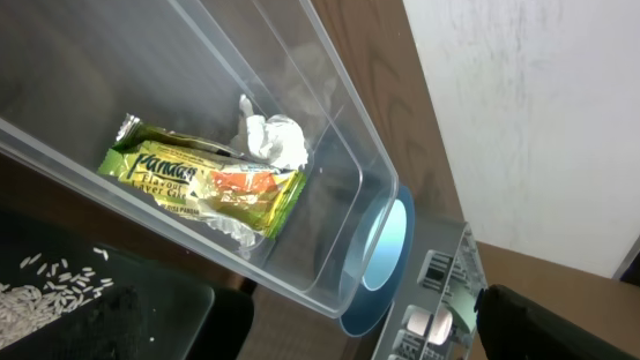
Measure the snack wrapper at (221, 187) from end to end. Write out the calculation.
True span: about 12.8 cm
Opposite edges: (110, 149), (289, 211)
Span in pixels = sqrt((289 - 110)^2 + (211 - 149)^2) = 189 px
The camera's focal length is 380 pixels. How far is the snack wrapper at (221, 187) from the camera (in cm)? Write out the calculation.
Distance from the camera = focal length * true span / span in pixels = 380 * 12.8 / 189 = 25.7 cm
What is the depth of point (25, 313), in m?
0.208
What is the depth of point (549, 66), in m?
0.495
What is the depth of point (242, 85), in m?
0.298
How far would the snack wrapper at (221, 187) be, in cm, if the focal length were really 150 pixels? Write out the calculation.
Distance from the camera = focal length * true span / span in pixels = 150 * 12.8 / 189 = 10.2 cm
